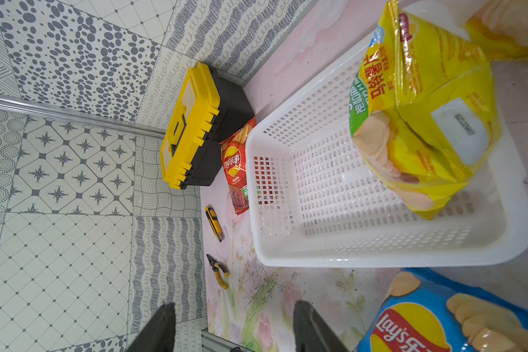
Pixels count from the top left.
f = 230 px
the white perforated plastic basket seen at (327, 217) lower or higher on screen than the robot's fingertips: higher
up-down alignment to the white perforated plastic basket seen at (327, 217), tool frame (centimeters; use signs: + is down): 15.5
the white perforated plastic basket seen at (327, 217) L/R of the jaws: right
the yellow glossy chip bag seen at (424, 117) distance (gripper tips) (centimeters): 21.3
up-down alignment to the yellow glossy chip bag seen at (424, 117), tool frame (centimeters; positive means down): -5.2
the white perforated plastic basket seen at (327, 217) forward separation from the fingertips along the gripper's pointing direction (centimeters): 30.0
